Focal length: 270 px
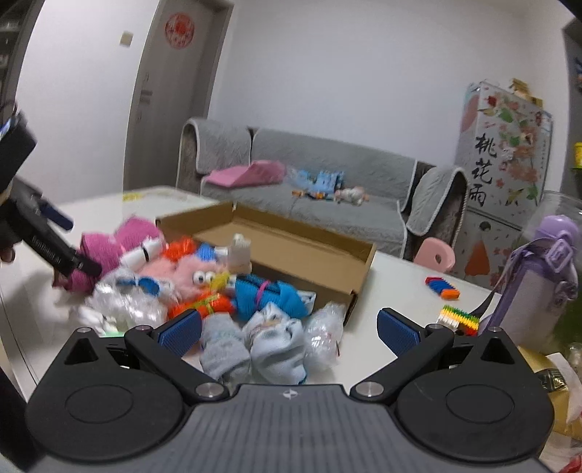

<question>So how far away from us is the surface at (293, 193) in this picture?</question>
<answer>around 1411 millimetres</answer>
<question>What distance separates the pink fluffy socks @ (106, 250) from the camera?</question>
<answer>around 261 millimetres</answer>
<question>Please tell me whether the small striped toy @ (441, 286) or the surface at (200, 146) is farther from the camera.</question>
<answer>the surface at (200, 146)</answer>
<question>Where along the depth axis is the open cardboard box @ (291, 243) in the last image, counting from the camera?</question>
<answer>around 509 millimetres</answer>
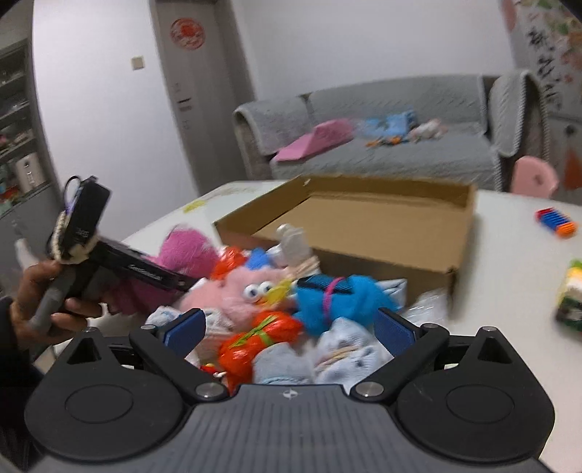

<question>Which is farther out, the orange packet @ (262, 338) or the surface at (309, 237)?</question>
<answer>the surface at (309, 237)</answer>
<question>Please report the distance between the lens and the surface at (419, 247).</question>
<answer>around 293 millimetres</answer>
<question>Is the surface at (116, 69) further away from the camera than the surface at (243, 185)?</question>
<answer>yes</answer>
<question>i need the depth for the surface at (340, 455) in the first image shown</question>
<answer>around 37 millimetres</answer>
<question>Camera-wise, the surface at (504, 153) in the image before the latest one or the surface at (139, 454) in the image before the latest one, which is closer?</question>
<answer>the surface at (139, 454) in the image before the latest one</answer>
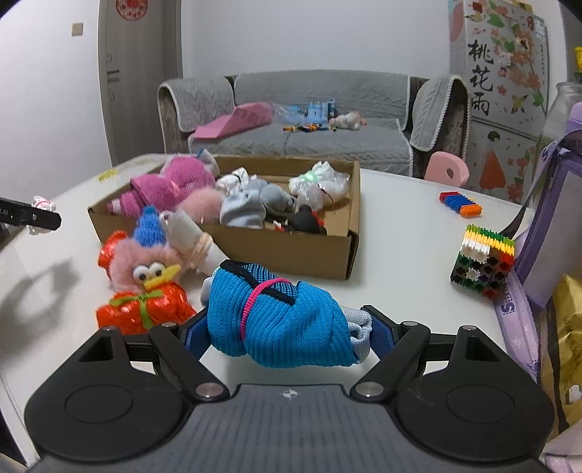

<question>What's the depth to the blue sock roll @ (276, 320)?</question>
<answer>around 112 millimetres</answer>
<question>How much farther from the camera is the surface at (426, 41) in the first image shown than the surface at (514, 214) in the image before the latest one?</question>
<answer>1020 millimetres</answer>
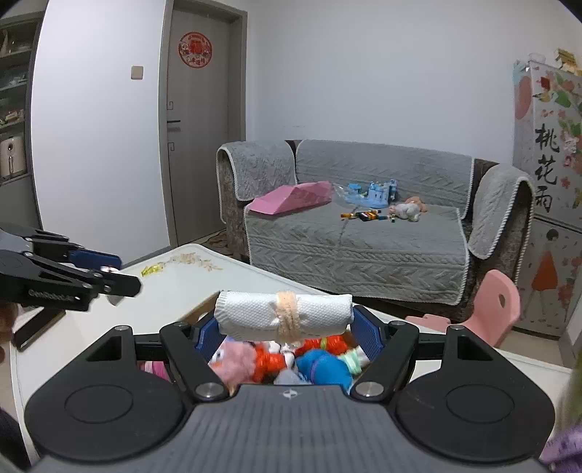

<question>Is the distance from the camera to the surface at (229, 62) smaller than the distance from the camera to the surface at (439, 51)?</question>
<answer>no</answer>
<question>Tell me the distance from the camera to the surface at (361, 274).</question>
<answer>around 1162 millimetres</answer>
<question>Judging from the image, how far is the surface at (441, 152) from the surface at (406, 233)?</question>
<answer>around 641 millimetres</answer>
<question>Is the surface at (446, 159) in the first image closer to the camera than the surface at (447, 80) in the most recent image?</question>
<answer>no</answer>
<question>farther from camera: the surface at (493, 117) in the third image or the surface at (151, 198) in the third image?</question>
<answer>the surface at (493, 117) in the third image</answer>
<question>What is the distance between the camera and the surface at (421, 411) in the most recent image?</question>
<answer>around 45 millimetres</answer>
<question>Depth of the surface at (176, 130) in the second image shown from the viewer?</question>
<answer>around 1560 millimetres</answer>
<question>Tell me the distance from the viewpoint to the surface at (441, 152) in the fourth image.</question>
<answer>around 1315 millimetres</answer>
